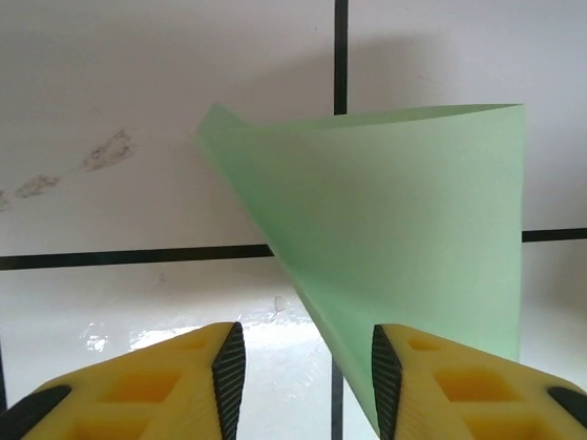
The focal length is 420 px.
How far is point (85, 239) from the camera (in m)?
0.115
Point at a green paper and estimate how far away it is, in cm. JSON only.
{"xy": [386, 213], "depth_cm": 12.5}
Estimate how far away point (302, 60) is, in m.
0.118
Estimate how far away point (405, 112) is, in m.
0.124
